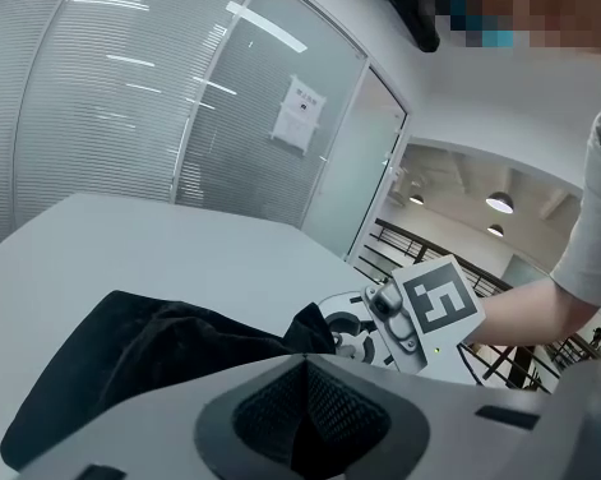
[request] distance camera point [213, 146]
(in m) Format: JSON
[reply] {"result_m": 1.112}
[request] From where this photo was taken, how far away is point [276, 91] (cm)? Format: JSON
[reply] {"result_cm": 115.9}
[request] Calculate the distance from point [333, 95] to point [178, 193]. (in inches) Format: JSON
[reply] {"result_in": 54.3}
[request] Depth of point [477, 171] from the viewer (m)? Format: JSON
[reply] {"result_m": 2.919}
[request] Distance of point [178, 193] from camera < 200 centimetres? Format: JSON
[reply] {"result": true}
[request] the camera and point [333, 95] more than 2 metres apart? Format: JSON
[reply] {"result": false}
